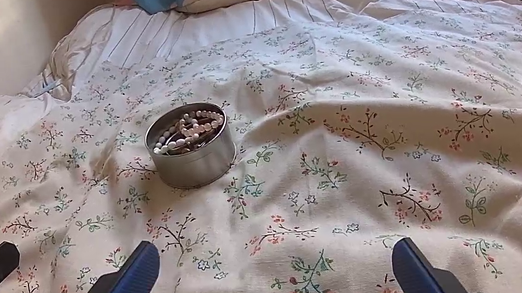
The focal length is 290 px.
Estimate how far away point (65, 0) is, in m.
0.783
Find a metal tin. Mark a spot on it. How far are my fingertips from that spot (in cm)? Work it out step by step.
Where the fingertips would meet: pixel (278, 243), depth: about 12.9 cm
Metal tin: pixel (198, 168), depth: about 29.1 cm
Ahead = object depth - fingertip depth = 29.1 - 12.9 = 16.2 cm
Right of the fingertips: about -8.2 cm
Down from the fingertips: about -3.2 cm
Total distance = sqrt(ahead^2 + right^2 + down^2) = sqrt(16.2^2 + (-8.2)^2 + (-3.2)^2) = 18.4 cm
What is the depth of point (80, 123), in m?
0.497
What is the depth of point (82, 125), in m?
0.495
